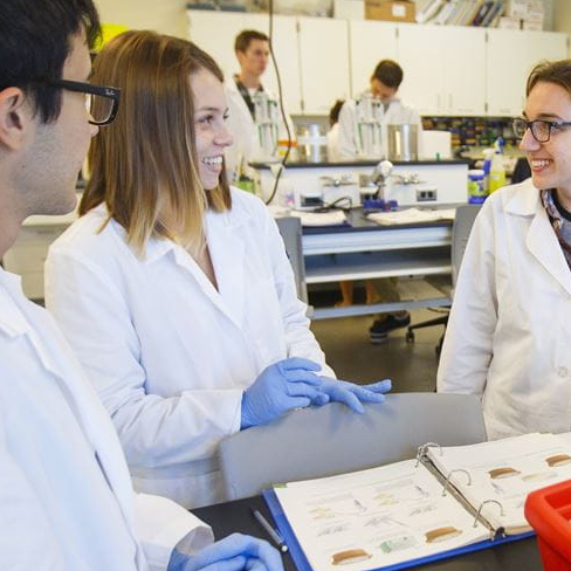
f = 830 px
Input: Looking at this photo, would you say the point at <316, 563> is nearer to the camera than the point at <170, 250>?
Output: yes
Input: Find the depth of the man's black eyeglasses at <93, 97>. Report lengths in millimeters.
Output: 887 millimeters
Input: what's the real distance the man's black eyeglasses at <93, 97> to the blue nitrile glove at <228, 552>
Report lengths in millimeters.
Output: 510 millimeters
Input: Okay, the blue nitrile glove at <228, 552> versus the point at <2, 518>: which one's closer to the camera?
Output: the point at <2, 518>
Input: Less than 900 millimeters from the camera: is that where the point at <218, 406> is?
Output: no
